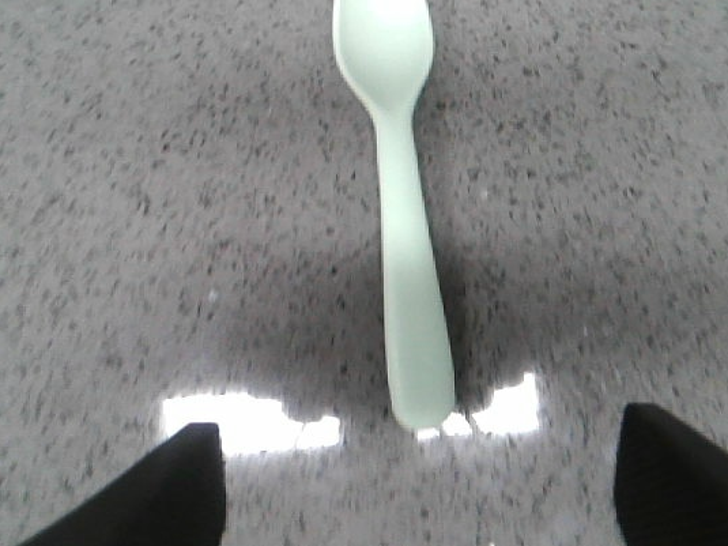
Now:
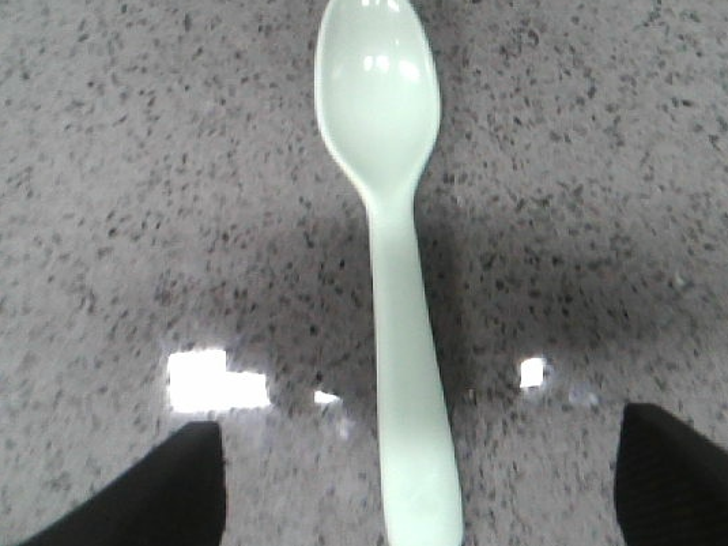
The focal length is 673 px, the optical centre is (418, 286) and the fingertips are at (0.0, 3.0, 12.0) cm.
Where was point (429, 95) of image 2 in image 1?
[426, 29]
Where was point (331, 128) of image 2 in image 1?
[344, 47]
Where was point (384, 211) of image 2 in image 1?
[388, 122]
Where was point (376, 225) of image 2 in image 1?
[381, 134]
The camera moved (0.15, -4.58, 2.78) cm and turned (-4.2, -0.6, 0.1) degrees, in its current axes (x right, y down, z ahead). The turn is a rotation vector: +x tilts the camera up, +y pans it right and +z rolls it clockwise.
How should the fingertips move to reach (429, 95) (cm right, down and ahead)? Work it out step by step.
Same point in image 1: (426, 29)
Lens distortion: small
Corrected for the turn = (426, 29) rotated by (4.2, 0.6, -0.1) degrees = (433, -29)
Shift in y = -29 - 95 = -124 px
Pixels from centre = -29 - 286 = -315 px
Depth = (focal length * move down - pixels from centre * move ahead) / shift = (673 * (-4.58) - (-315) * 2.78) / (-124) = (-3082.34 - (-875.7)) / (-124) = -2206.64 / (-124) = 17.8 cm
Right of the camera = (x - centre x) * depth / focal length = (429 - 418) * 17.8 / 673 = 0.3 cm
Down from the camera = (y - centre y) * depth / focal length = (95 - 286) * 17.8 / 673 = -5.1 cm
Offset = (right, down, depth) - fingertips = (0.3, -5.1, 17.8) - (0.0, 3.0, 12.0) = (0.3, -8.1, 5.8) cm
Between the fingers? no
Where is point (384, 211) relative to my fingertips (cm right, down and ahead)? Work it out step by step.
Same point in image 1: (388, 122)
Lens distortion: small
Corrected for the turn = (388, 122) rotated by (4.2, 0.6, -0.1) degrees = (394, 69)
Shift in y = 69 - 211 = -142 px
Pixels from centre = 69 - 286 = -217 px
Depth = (focal length * move down - pixels from centre * move ahead) / shift = (673 * (-4.58) - (-217) * 2.78) / (-142) = (-3082.34 - (-603.26)) / (-142) = -2479.08 / (-142) = 17.5 cm
Right of the camera = (x - centre x) * depth / focal length = (384 - 418) * 17.5 / 673 = -0.9 cm
Down from the camera = (y - centre y) * depth / focal length = (211 - 286) * 17.5 / 673 = -2.0 cm
Offset = (right, down, depth) - fingertips = (-0.9, -2.0, 17.5) - (0.0, 3.0, 12.0) = (-0.9, -5.0, 5.5) cm
Between the fingers? no
